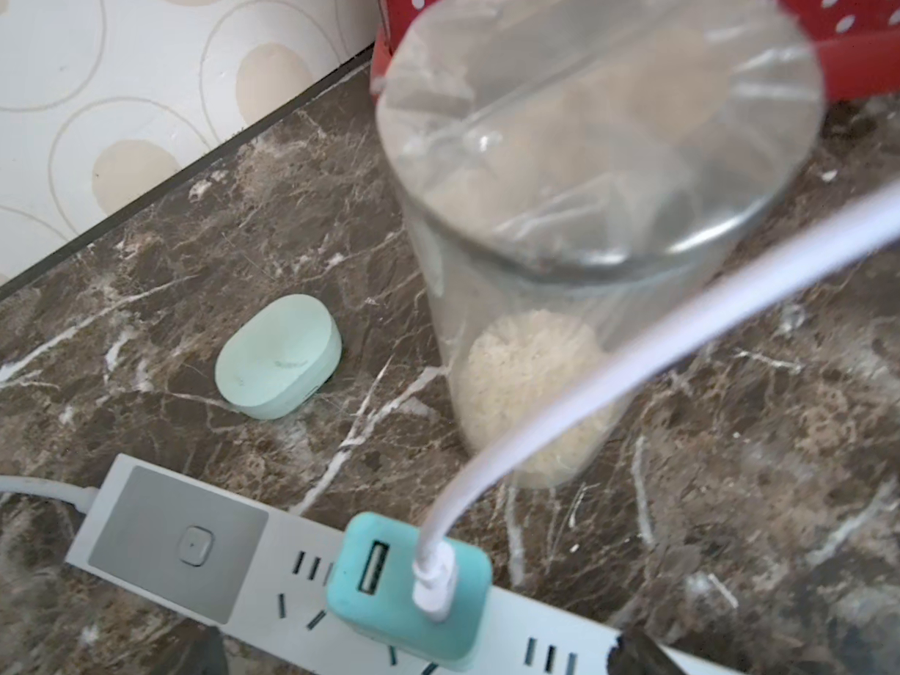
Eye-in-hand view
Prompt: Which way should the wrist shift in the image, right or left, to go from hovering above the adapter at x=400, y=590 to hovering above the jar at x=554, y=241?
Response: right

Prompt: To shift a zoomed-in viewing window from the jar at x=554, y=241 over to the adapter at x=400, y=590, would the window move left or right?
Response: left

